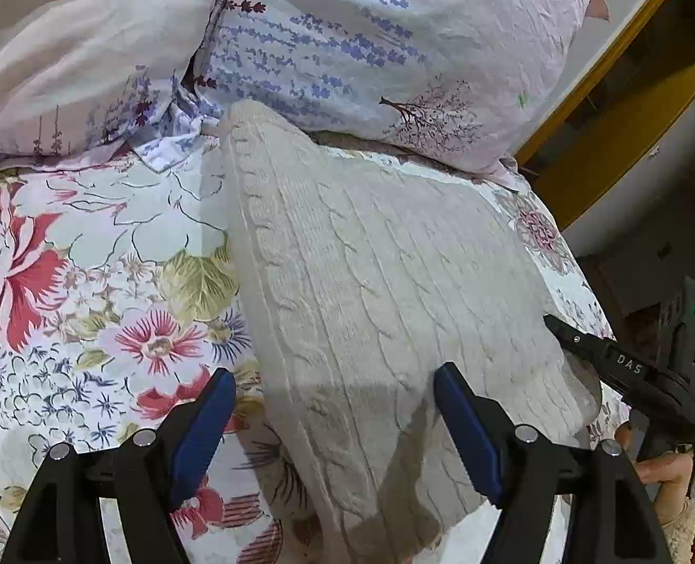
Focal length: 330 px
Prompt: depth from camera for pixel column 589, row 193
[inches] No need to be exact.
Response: Approx. 49in.

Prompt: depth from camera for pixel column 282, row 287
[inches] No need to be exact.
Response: Approx. 5in.

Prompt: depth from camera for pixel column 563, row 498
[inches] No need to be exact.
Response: Approx. 7in.

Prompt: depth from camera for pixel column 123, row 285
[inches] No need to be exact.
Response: Approx. 5in.

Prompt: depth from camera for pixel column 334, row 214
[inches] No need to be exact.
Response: Approx. 6in.

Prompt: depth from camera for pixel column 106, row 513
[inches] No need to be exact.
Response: Approx. 3in.

